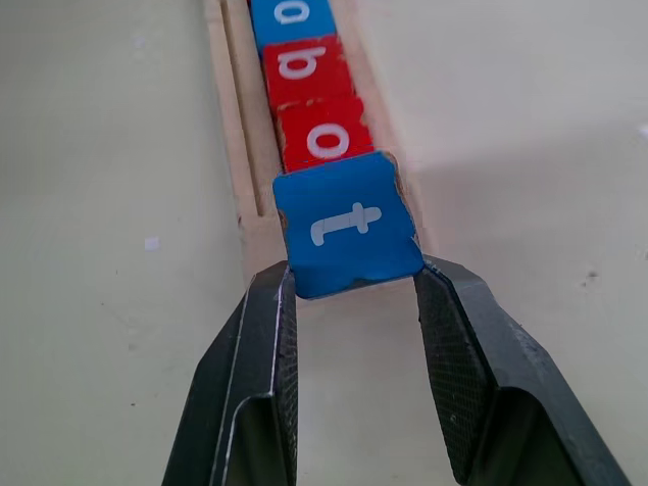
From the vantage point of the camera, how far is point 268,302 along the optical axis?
7.6 centimetres

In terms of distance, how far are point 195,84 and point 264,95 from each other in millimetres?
31

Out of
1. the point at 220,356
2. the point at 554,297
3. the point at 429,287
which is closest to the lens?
the point at 220,356

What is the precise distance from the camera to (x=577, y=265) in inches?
4.96

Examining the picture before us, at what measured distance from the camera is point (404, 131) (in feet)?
0.486

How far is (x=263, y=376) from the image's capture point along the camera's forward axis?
0.061 m

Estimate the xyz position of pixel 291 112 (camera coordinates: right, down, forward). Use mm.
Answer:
(-12, -47, 145)

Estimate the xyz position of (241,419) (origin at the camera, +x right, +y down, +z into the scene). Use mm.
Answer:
(-12, 26, 58)

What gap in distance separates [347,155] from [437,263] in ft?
0.189

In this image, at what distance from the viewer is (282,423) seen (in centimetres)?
6.2

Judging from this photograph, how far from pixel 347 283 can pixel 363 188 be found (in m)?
0.025

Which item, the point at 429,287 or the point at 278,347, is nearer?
the point at 278,347

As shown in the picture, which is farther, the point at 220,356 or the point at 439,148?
the point at 439,148

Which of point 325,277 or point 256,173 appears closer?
point 325,277

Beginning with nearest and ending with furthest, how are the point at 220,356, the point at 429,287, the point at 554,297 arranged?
the point at 220,356 < the point at 429,287 < the point at 554,297

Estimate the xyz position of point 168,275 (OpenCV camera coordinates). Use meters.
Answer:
(-0.052, 0.011, 0.134)

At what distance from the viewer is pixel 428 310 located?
9.1 centimetres

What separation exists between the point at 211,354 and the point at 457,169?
10.9 cm

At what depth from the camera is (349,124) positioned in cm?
14.2

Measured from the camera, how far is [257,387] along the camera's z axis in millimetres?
60

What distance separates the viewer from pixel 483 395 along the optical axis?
0.196ft

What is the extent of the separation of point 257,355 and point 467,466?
0.129 feet
